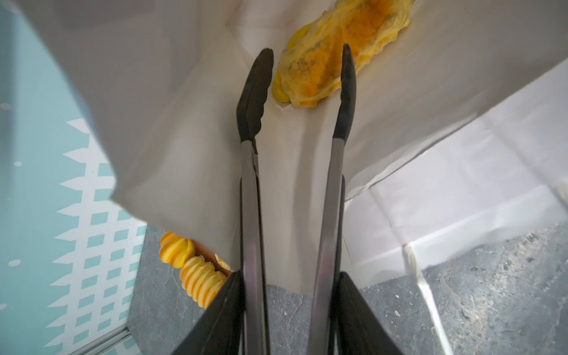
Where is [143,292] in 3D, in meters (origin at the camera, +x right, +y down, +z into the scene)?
(-0.403, 0.314, 0.551)

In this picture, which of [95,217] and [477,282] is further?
[95,217]

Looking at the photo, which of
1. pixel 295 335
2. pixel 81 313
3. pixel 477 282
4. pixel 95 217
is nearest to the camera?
pixel 477 282

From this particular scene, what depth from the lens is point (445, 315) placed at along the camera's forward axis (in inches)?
8.44

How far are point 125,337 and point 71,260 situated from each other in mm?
354

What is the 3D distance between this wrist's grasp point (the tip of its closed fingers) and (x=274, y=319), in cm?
29.3

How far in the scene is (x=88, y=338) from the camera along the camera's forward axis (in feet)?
1.893

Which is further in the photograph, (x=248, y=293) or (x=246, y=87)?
(x=246, y=87)

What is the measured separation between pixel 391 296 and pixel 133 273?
2.354ft

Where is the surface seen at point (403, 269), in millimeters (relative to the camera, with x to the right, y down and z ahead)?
(135, 108, 233)

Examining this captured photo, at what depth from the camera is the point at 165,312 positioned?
49.6 cm

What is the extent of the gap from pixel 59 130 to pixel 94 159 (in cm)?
7.3

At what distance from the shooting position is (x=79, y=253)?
0.473m

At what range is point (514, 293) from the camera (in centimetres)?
18.8

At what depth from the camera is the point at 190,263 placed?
0.380 metres

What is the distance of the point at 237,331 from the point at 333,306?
4.0 centimetres

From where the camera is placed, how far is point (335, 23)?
18.9 centimetres

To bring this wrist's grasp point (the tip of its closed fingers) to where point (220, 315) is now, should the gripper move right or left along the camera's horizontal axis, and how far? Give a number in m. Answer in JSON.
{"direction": "left", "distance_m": 0.023}

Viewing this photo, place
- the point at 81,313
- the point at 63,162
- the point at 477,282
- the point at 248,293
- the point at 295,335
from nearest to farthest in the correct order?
the point at 248,293, the point at 477,282, the point at 295,335, the point at 63,162, the point at 81,313

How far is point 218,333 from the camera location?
6.5 centimetres

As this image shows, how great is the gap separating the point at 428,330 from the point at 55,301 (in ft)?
2.509

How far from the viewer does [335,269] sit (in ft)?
0.280

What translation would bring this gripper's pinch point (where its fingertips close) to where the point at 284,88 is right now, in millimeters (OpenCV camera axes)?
(-4, -139, 131)

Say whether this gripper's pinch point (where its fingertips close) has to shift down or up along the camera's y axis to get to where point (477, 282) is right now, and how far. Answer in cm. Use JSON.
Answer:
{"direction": "down", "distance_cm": 5.5}

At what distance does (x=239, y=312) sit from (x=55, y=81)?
1.629ft

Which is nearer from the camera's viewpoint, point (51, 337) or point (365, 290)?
point (365, 290)

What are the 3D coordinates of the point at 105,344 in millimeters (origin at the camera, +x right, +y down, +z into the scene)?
(-557, 492, 605)
